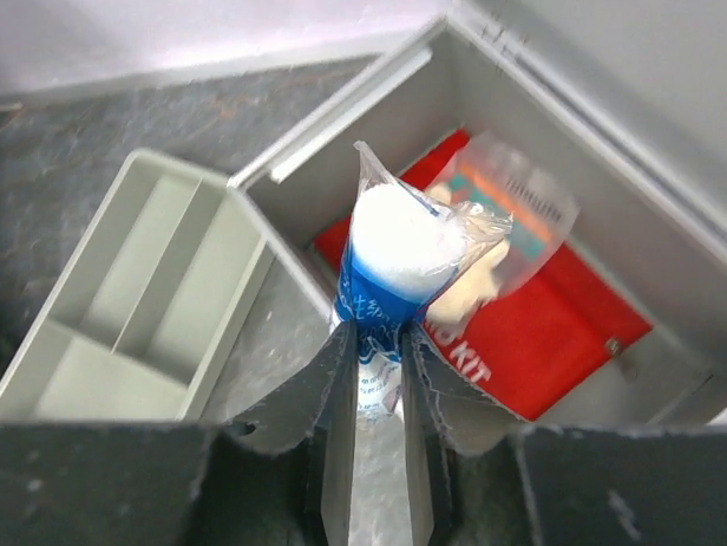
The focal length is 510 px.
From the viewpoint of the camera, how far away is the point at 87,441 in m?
0.034

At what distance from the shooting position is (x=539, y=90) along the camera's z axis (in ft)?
0.842

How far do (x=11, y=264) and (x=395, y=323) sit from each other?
17.44 inches

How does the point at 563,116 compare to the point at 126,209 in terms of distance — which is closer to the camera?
the point at 563,116

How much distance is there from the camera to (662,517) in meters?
0.029

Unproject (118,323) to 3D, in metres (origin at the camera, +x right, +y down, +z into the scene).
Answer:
(-0.191, 0.039, 0.406)

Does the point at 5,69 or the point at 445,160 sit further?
the point at 5,69

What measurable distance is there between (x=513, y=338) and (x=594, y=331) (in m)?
0.050

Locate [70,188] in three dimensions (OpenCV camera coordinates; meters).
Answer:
(-0.258, -0.074, 0.459)

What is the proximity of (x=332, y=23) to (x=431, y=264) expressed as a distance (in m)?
0.374

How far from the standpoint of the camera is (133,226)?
427 mm

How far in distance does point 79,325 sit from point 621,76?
0.413 m

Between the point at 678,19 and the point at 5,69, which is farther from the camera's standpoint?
the point at 5,69

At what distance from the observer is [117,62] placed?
47.9cm

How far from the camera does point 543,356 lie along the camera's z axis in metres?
0.319

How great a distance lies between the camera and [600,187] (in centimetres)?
26.6

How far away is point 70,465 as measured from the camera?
1.30 inches

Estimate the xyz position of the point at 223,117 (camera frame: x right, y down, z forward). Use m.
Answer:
(-0.120, -0.134, 0.444)

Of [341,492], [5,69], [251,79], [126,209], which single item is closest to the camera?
[341,492]

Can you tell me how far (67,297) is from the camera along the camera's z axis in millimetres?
393

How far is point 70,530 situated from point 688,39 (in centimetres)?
28.6

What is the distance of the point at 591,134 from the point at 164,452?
0.258 meters

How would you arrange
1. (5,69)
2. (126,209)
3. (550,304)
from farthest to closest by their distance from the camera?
(5,69) > (126,209) > (550,304)
